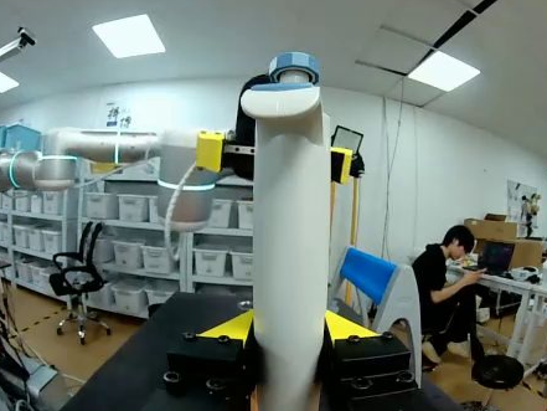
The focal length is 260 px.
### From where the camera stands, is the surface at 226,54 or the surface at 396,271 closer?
The surface at 396,271.

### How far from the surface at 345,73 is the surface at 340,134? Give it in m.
Approximately 1.02 m.

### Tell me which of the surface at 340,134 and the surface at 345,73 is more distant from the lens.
The surface at 345,73.

